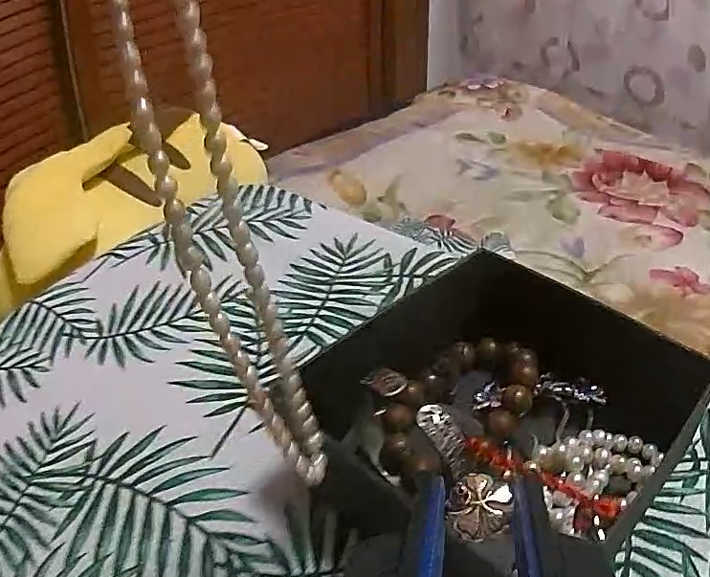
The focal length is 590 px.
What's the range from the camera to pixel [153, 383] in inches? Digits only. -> 12.1
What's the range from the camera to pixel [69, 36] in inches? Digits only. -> 30.2
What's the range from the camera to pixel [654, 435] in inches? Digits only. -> 9.0
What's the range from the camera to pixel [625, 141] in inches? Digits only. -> 46.7
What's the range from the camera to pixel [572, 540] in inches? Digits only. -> 3.4
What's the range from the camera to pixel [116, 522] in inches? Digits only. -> 9.3
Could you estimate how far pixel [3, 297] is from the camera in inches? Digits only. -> 23.4
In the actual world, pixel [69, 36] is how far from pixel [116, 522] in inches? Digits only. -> 31.2
